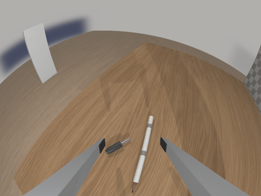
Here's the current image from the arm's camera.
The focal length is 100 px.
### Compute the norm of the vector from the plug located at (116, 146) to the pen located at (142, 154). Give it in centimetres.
It's about 4.5 cm.

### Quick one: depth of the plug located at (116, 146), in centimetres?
Around 14.9 cm.

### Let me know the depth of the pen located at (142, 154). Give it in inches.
About 5.7 in.

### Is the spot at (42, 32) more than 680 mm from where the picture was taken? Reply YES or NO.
YES

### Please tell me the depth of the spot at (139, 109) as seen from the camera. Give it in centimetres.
Roughly 21.8 cm.

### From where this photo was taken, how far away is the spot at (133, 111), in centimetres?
The camera is 21.3 cm from the spot at (133, 111).

